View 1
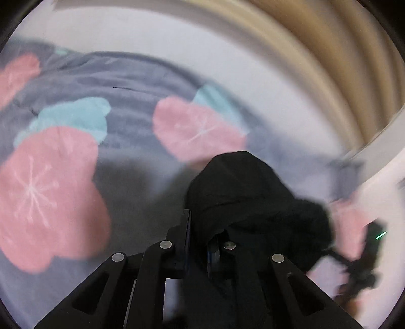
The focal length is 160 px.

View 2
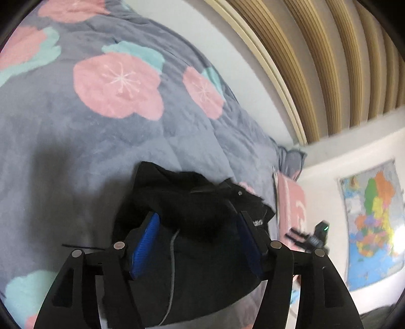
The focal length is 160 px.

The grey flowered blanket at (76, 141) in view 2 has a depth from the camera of 0.174 m.
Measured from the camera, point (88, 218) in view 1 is 0.149 m away.
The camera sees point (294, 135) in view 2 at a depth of 0.896 m.
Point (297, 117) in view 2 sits 0.726 m from the camera.
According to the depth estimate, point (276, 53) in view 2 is 0.433 m from the camera.
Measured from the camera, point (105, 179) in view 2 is 0.205 m away.
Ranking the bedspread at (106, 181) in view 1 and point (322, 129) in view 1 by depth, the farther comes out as point (322, 129) in view 1.
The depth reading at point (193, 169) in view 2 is 0.370 m.
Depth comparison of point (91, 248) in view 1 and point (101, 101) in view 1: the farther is point (101, 101) in view 1.
